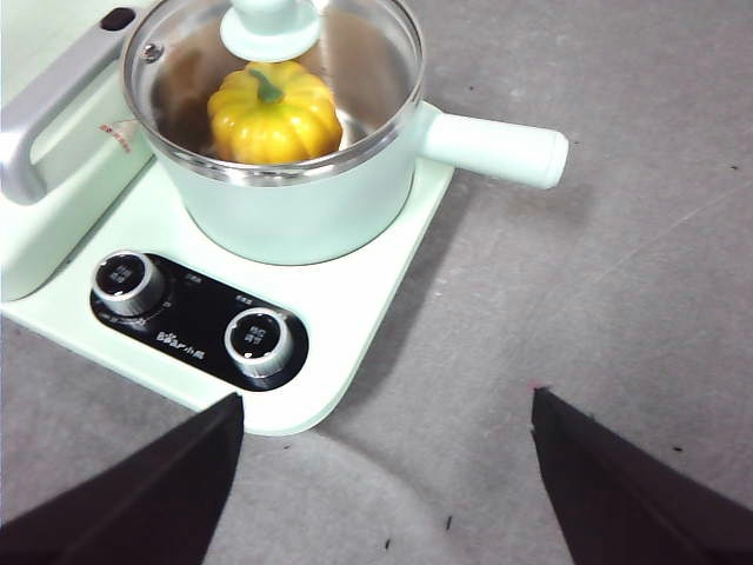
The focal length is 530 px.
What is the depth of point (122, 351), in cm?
29.7
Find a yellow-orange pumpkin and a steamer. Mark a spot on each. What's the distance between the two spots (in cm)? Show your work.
Yellow-orange pumpkin: pixel (273, 112), depth ≈ 31.6 cm
Steamer: pixel (295, 206), depth ≈ 27.0 cm
Difference in the image plane ≈ 6.6 cm
Depth difference = 31.6 - 27.0 = 4.6 cm
Straight-line distance = sqrt(difference in the image plane^2 + depth difference^2) = sqrt(6.6^2 + 4.6^2) = 8.0 cm
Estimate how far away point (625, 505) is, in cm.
8.1
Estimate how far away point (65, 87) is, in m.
0.293
